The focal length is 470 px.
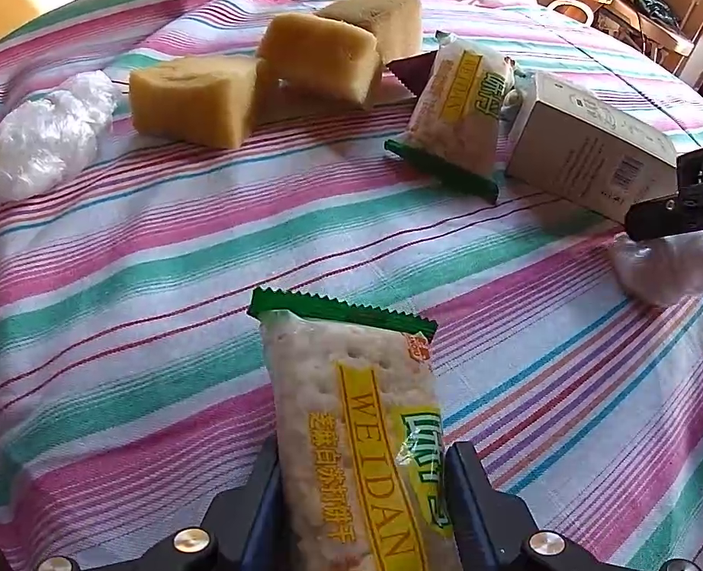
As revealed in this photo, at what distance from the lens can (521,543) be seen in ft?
0.237

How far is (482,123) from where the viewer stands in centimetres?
22.9

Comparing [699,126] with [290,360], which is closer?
[290,360]

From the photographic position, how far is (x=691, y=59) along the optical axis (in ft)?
5.103

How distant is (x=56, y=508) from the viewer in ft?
0.325

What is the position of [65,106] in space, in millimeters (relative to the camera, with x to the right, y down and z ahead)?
(-123, -80, 165)

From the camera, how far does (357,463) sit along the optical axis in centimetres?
10.2

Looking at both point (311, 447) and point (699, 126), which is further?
point (699, 126)

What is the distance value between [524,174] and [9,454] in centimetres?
26.9

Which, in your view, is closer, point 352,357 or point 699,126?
point 352,357

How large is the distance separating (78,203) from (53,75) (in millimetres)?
157

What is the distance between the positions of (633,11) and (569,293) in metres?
1.746

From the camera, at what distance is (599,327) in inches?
7.17

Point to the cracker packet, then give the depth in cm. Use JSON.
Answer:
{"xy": [366, 482], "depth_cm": 10.0}

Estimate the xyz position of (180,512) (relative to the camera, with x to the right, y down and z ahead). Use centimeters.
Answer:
(-4.6, 5.9, 10.8)

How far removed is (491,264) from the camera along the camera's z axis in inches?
7.71

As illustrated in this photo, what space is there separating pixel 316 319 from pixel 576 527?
0.347ft

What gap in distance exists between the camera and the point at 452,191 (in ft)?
0.749
